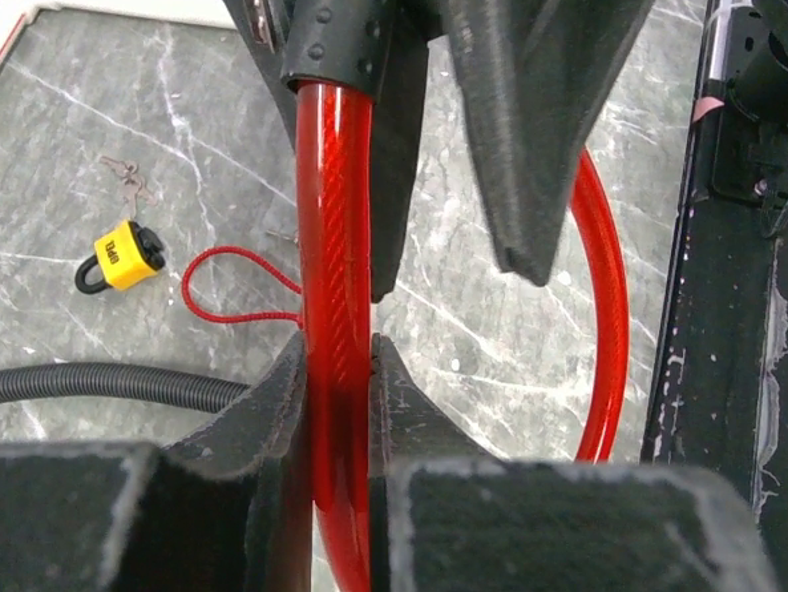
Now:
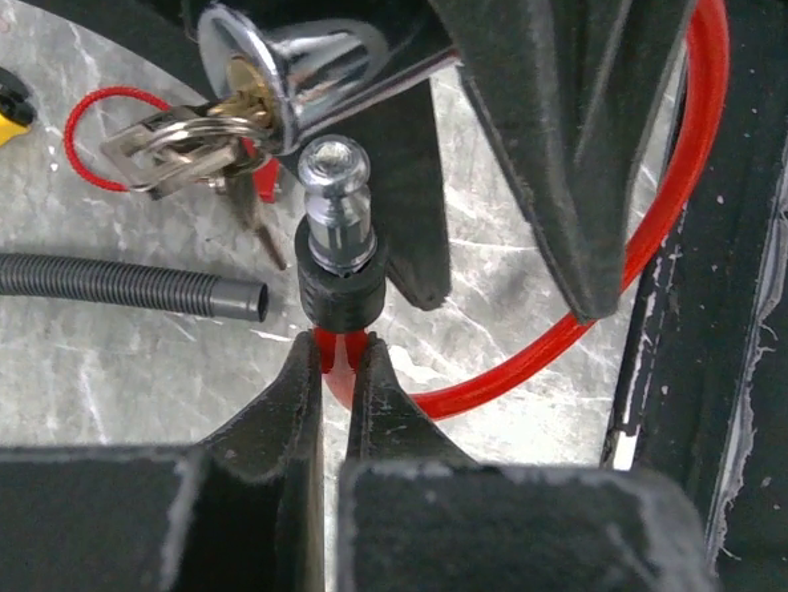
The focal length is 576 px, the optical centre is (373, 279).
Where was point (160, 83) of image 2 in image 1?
[260, 245]
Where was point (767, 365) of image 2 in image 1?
[773, 509]
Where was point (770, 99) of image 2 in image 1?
[747, 278]
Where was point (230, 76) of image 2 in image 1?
moved
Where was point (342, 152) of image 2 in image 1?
moved
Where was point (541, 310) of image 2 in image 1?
[559, 444]
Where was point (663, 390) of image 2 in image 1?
hidden
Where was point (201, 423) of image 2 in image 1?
hidden
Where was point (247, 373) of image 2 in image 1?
hidden
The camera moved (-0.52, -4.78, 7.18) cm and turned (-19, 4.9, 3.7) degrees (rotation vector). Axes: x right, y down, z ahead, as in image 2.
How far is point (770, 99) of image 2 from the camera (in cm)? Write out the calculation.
Same point in image 1: (747, 278)
Lens distortion: small
Without the rotation = (747, 278) rotated by (19, -4.9, -3.7) degrees = (694, 61)
Disparity in x = 694 - 770 = -76 px
Pixels from centre = 694 - 373 = 321 px
Depth = (focal length * move right - pixels from centre * move ahead) / disparity = (576 * (-0.52) - 321 * 7.18) / (-76) = (-299.52 - 2304.78) / (-76) = -2604.3 / (-76) = 34.3 cm
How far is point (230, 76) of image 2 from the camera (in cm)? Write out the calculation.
Same point in image 1: it moved, so can't triangulate
Estimated depth ≈ 8.9 cm
